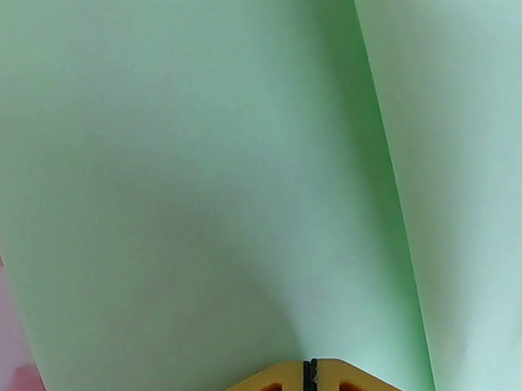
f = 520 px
Operator: Is the target, the paper seen at [184, 155], left or right of where the fingers are?
Robot: left
Operator: how far till the fingertips are even with the paper seen at [184, 155]
Answer in m.
Robot: 0.006
